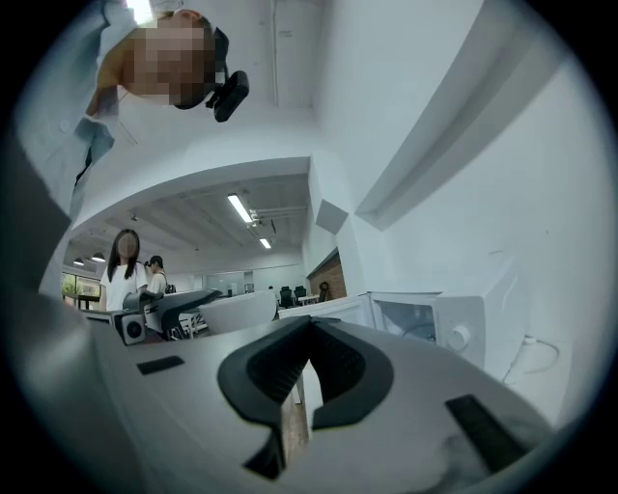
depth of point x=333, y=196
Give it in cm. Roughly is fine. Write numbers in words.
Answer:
Ninety-one centimetres
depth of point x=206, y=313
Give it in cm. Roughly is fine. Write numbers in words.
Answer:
Thirteen centimetres
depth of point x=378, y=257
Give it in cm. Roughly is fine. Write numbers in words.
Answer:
Eighty-one centimetres
